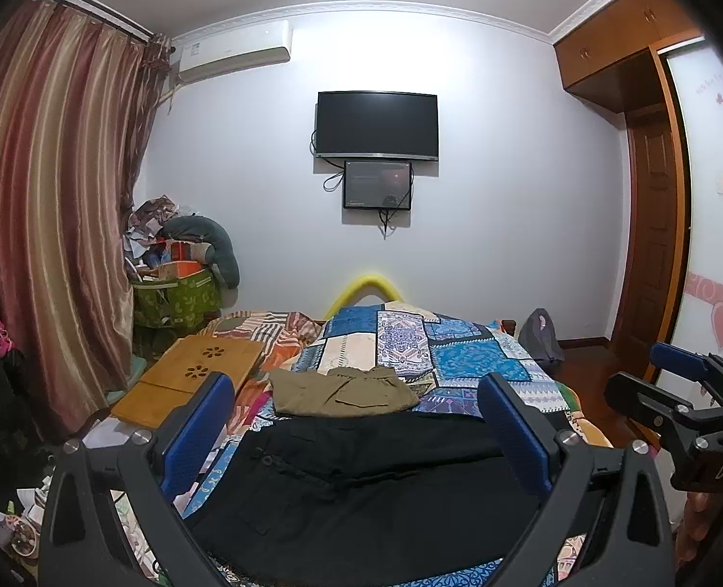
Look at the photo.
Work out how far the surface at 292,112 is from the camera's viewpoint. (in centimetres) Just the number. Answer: 157.0
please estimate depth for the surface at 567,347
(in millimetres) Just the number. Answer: 1934
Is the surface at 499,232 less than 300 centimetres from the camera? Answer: Yes.
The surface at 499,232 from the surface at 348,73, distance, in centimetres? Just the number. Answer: 142.1
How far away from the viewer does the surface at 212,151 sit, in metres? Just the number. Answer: 1.632
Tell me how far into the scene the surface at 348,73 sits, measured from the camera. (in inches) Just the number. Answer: 58.7
